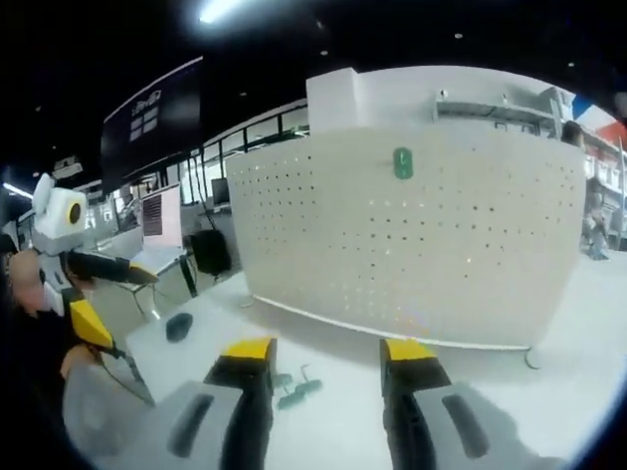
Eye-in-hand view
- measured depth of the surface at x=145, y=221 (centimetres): 70.0
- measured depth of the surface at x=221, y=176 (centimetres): 510.7
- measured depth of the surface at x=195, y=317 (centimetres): 46.6
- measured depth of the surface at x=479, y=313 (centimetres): 24.6
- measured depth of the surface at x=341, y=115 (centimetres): 245.1
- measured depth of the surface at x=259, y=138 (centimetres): 419.0
